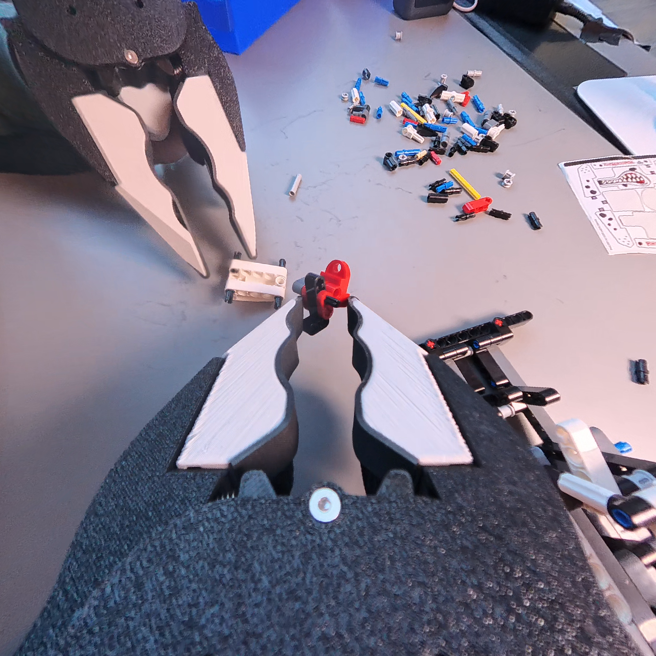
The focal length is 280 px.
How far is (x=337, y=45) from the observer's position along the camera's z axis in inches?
13.61

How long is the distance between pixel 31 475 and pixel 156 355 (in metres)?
0.09

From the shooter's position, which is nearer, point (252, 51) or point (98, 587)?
point (98, 587)

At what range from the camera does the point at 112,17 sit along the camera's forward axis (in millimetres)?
134

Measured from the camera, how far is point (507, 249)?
21.8cm

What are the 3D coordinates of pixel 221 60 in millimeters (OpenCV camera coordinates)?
(-62, -155, 159)

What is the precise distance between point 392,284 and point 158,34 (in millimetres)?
191

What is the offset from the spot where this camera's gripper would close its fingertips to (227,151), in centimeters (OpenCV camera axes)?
(-6.2, -9.4, 1.6)

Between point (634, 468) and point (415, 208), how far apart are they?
0.21 meters

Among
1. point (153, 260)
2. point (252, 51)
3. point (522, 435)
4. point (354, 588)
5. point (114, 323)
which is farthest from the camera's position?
point (252, 51)

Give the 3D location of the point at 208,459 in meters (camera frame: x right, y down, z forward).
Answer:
(-0.027, 0.030, 0.063)

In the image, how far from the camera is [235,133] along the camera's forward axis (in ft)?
0.55

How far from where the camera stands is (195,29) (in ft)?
0.50

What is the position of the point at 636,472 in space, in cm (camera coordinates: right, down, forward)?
(11.4, 5.3, 10.1)

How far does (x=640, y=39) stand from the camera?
14.66 inches

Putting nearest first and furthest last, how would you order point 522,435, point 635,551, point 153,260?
point 635,551 → point 522,435 → point 153,260

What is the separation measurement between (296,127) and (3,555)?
367mm

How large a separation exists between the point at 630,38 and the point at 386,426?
0.63 m

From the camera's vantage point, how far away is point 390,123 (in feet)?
0.93

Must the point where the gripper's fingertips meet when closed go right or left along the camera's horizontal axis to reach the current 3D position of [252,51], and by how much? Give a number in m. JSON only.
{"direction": "left", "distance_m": 0.092}

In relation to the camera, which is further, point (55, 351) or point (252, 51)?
point (252, 51)

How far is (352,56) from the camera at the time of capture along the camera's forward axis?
335mm

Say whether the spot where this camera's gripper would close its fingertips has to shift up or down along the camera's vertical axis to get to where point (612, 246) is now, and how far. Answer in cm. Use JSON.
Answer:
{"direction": "up", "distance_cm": 5.0}

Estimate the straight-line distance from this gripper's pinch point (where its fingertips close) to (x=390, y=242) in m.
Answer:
0.10

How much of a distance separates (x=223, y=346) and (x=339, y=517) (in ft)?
0.50

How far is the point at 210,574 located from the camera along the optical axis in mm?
43

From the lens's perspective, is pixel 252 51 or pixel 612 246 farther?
pixel 252 51
